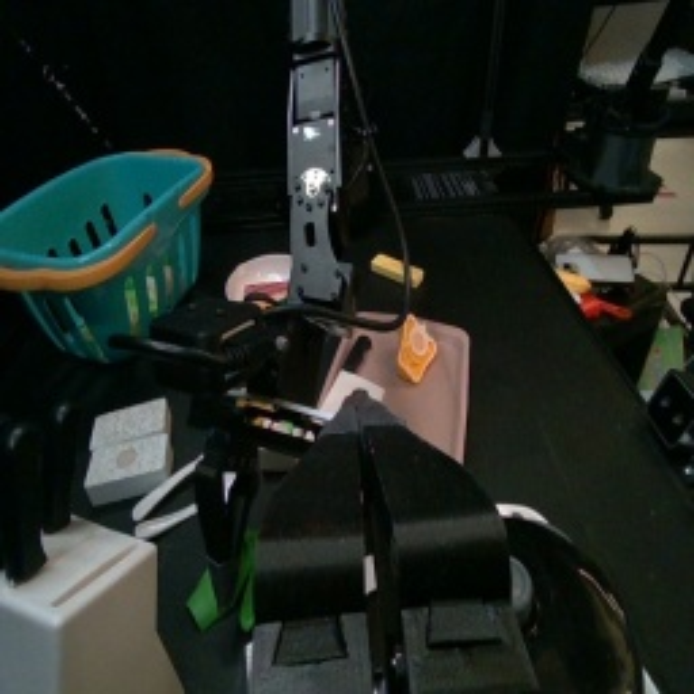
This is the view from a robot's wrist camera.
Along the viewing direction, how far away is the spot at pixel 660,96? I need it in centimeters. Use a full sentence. The spot at pixel 660,96 is at a depth of 71.5 cm.
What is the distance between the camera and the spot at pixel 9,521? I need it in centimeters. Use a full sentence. Seen from the camera, the spot at pixel 9,521 lies at a depth of 18.8 cm.
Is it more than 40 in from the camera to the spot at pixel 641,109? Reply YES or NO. NO
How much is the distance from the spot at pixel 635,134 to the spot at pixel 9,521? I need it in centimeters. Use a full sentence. A straight line from the spot at pixel 635,134 to the spot at pixel 9,521 would be 88.8 cm long.
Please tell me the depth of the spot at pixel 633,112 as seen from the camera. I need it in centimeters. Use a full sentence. From the viewpoint of this photo, the spot at pixel 633,112 is 73.0 cm away.
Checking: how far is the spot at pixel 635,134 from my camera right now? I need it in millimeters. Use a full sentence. The estimated depth of the spot at pixel 635,134 from the camera is 711 mm.
